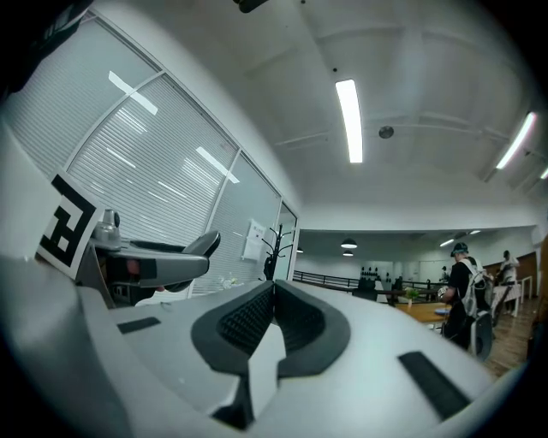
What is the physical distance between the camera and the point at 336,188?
2872 mm

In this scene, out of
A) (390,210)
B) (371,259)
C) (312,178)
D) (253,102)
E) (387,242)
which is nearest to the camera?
(253,102)

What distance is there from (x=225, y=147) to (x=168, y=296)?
4.645 ft

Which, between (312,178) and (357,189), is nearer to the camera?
(357,189)

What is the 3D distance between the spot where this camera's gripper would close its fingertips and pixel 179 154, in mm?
1148

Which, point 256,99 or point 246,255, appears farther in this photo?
point 256,99

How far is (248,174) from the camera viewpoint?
1.485 m

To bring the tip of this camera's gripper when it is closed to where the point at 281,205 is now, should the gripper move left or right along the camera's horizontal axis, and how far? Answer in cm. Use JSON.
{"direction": "right", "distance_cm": 13.3}

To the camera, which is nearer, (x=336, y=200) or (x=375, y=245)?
(x=336, y=200)

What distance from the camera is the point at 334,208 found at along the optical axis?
2727mm

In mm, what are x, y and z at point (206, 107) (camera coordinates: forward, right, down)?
(894, -616, -1015)

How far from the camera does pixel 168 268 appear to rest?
99 mm

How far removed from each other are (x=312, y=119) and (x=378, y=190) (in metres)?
2.032

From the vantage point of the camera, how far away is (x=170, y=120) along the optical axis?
70.3 cm

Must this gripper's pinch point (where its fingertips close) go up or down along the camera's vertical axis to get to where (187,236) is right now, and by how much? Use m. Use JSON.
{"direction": "down", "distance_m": 0.096}

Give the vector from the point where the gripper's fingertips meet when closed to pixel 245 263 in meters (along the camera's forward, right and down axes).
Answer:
(1.315, -0.320, 0.474)

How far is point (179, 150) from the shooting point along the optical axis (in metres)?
0.808

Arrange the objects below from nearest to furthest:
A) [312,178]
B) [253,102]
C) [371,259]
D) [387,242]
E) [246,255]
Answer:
[246,255] → [253,102] → [312,178] → [387,242] → [371,259]

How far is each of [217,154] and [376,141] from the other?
9.139 ft

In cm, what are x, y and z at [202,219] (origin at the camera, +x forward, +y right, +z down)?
(100.4, -59.8, 1.8)

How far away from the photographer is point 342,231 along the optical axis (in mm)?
2518

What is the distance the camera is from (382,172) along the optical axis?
2401 mm

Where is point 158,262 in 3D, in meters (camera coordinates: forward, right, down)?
(0.093, -0.107, 0.042)

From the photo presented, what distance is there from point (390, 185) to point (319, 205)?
1.707 metres

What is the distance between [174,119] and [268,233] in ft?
5.424

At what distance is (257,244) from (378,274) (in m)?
8.411

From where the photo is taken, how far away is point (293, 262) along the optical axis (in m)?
2.594
